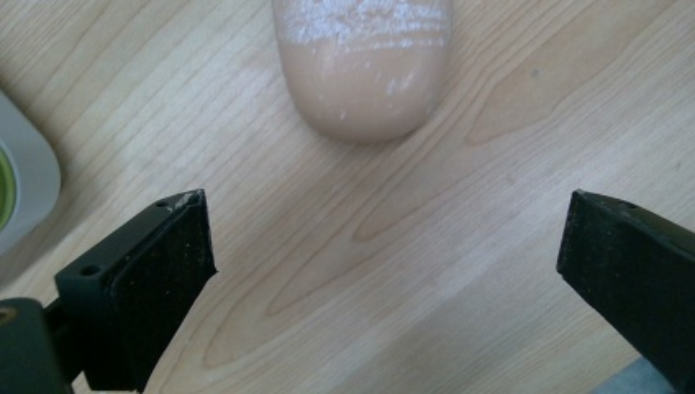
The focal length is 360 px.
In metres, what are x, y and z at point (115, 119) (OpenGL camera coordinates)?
(-0.090, 0.030, -0.137)

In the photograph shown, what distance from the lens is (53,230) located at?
0.476ft

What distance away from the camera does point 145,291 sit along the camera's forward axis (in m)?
0.065

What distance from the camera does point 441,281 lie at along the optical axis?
0.488 feet

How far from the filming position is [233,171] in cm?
14.1

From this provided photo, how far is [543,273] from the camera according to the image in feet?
0.485

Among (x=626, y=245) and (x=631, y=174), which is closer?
(x=626, y=245)

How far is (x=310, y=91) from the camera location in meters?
0.114

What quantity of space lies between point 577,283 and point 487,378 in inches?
3.69

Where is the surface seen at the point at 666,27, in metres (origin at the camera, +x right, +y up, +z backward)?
(0.117, 0.062, -0.130)

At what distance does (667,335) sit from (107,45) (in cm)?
18.1

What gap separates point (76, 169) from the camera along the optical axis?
0.460 feet

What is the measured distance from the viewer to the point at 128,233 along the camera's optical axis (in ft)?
0.226

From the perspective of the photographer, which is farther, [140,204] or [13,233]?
[140,204]

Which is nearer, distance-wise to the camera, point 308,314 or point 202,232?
point 202,232

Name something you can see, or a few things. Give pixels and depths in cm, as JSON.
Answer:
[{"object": "soap dish", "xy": [20, 189], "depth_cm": 11.5}, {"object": "soap bar", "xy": [366, 66], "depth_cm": 10.8}]

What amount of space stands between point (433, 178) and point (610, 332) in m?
0.104

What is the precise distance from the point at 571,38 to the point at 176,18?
5.75 inches
